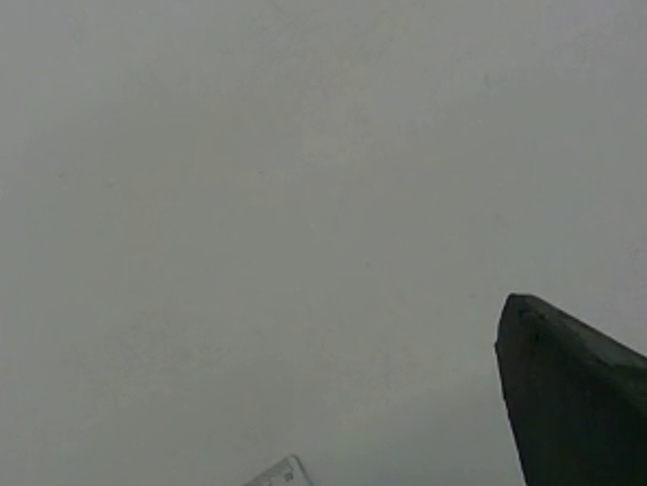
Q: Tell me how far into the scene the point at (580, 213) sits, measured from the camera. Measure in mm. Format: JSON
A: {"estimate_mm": 258}
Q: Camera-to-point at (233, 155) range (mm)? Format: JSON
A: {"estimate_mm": 314}
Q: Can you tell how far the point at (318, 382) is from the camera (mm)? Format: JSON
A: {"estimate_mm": 294}
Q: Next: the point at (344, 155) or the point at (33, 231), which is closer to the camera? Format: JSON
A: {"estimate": "point at (344, 155)"}
